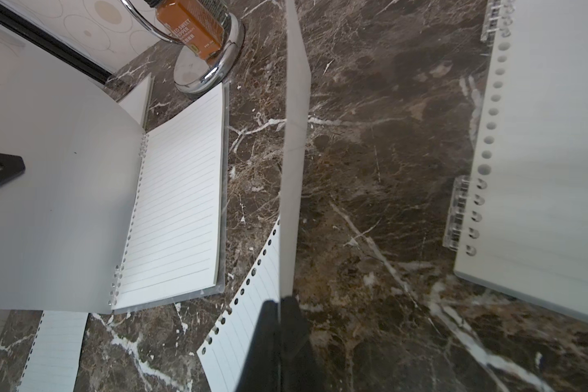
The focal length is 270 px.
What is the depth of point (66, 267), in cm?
30.4
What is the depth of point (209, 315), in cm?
25.9
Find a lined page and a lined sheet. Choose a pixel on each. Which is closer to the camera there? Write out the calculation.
Lined page: pixel (171, 257), depth: about 32.2 cm
Lined sheet: pixel (48, 378), depth: about 37.8 cm
Depths: 32.2 < 37.8
Closer to the camera: lined page
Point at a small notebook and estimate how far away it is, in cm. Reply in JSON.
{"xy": [563, 202], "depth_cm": 14.9}
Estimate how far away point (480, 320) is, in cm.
15.2
